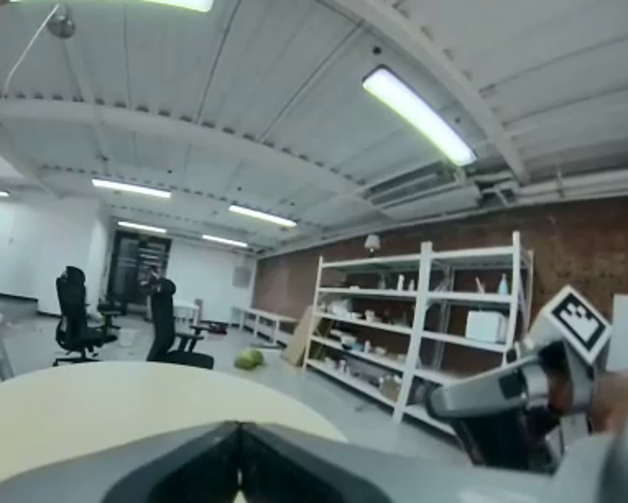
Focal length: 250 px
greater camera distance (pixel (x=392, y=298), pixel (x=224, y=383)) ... Pixel (x=392, y=298)
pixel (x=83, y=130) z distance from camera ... 203cm
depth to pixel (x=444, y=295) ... 255cm
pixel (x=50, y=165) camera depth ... 249cm
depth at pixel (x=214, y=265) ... 492cm
